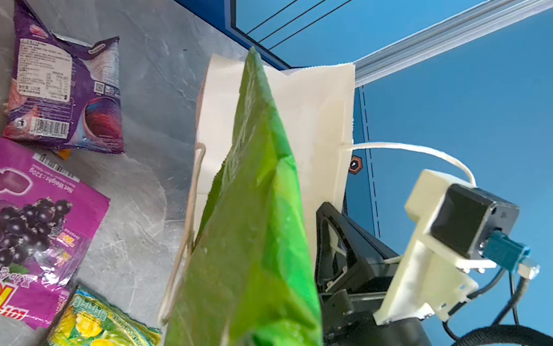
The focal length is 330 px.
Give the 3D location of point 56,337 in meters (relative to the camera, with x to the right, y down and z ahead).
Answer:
(-0.235, 0.165, 0.359)

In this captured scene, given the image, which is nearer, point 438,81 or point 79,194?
point 79,194

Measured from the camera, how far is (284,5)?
665 millimetres

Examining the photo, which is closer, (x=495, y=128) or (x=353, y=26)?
(x=495, y=128)

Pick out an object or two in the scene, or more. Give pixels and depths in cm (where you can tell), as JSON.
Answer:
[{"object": "large green chip bag", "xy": [247, 274]}, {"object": "white paper bag", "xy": [313, 115], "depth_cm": 28.1}]

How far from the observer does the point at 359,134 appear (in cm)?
84.1

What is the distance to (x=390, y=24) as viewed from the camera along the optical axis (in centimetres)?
72.6

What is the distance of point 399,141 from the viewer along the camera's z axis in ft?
2.53

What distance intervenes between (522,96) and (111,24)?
2.385 ft

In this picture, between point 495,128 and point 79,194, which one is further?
point 495,128

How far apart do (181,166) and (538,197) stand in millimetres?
627

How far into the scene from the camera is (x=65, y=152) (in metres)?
0.42

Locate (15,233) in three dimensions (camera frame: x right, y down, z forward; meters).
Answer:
(-0.240, 0.053, 0.311)

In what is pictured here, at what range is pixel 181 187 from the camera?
54.6 centimetres

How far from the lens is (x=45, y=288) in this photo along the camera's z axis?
330 millimetres

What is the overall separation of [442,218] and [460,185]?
2.0 cm

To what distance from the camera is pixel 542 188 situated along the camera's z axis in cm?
58.0

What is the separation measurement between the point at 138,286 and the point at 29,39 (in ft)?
1.01
